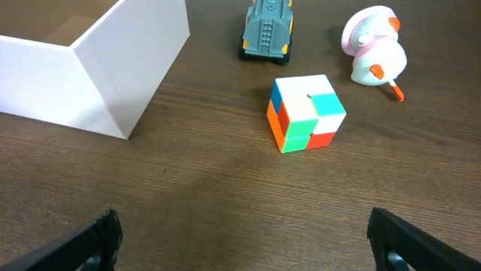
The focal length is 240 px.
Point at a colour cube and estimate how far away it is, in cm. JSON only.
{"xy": [306, 113], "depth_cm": 20.0}
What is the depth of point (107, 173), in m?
0.218
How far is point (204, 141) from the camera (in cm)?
24.1
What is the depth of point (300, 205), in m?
0.207
